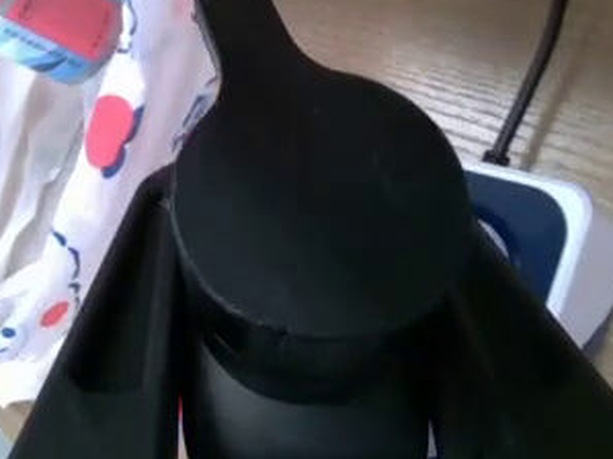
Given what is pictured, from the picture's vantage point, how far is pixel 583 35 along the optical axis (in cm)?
24.2

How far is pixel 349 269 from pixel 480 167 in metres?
0.143

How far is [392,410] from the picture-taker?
0.097 metres

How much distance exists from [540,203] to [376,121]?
11.9 cm

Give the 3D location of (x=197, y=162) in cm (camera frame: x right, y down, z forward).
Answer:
(-1.2, -0.8, 7.5)

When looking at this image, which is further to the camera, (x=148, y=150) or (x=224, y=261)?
(x=148, y=150)

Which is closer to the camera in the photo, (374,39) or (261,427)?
(261,427)

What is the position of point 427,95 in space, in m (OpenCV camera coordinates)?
(0.046, -0.053, 0.269)

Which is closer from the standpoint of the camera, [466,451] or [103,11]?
[466,451]

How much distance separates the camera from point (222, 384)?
0.094 m

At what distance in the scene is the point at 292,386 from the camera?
0.086 m

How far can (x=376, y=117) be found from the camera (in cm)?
8.0

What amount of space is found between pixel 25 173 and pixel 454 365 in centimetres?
33.9

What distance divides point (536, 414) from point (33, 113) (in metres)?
0.360

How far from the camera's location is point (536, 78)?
239mm

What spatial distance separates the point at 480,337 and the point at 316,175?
30 millimetres

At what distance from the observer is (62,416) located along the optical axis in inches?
2.95

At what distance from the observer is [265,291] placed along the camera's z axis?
0.230ft

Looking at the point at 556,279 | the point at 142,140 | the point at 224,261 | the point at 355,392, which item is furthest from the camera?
the point at 142,140

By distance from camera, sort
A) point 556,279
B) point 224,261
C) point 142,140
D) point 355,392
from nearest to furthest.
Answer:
point 224,261 → point 355,392 → point 556,279 → point 142,140

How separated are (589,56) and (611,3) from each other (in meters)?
0.020

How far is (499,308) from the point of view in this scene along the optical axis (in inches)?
3.61

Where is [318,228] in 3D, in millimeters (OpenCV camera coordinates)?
(1, 0, 73)
